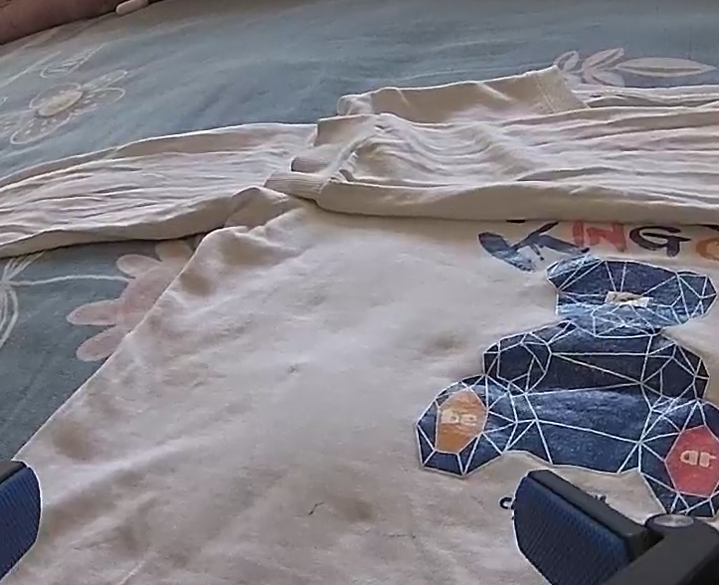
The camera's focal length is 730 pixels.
[INFO] the spot at (137, 416) z distance from camera: 27.9 centimetres
[INFO] farther of the spot at (638, 51) and the spot at (422, 439): the spot at (638, 51)
[INFO] front-most of the spot at (135, 287), the spot at (174, 159): the spot at (135, 287)
